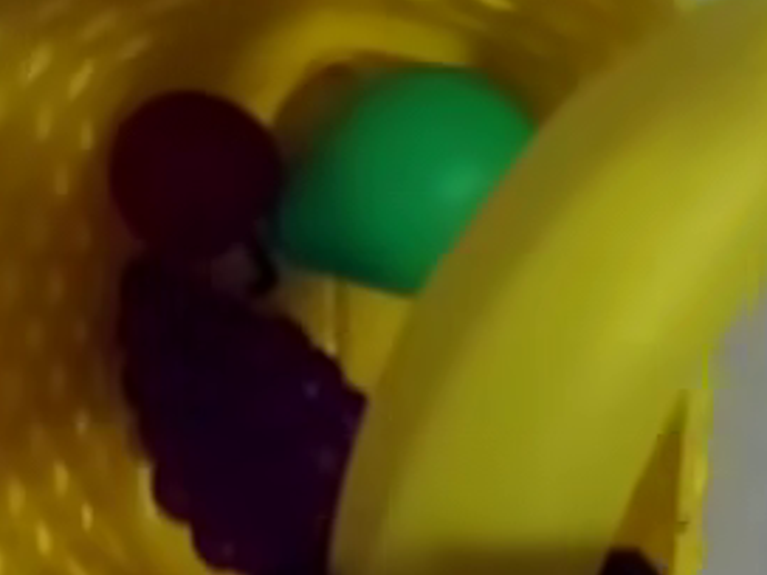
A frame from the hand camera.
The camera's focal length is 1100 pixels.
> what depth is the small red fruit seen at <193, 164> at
30.0 cm from the camera.
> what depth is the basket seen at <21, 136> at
28.0 cm from the camera.
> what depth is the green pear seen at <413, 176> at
28.8 cm from the camera.
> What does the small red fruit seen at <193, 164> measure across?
5.2 cm
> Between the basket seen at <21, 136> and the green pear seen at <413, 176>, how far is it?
About 10.7 cm.
